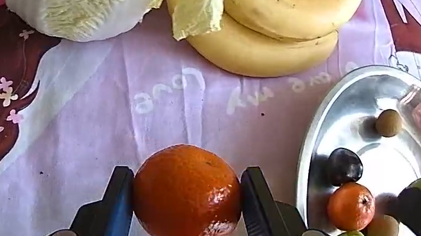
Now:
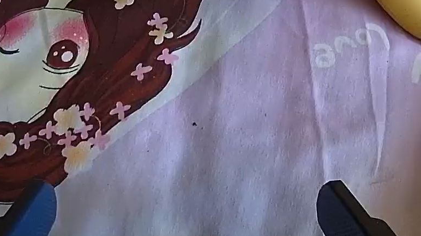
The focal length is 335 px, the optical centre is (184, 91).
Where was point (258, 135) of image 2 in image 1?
[92, 177]
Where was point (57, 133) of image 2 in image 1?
out of view
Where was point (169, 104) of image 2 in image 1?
[20, 158]
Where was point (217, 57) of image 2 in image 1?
[54, 114]
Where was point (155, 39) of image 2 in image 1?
[3, 102]
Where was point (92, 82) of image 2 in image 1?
out of view
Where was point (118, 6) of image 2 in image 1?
out of view
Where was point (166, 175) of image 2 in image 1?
[26, 216]
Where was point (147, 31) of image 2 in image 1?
out of view
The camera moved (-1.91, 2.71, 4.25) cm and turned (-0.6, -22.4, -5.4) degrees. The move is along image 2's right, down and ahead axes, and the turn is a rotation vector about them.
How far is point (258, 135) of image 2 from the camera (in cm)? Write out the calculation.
In image 1: (92, 177)
Lens distortion: too large to triangulate
Depth ~ 16.3 cm
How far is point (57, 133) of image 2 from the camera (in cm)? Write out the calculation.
In image 1: out of view, so can't triangulate
Depth ~ 17.1 cm
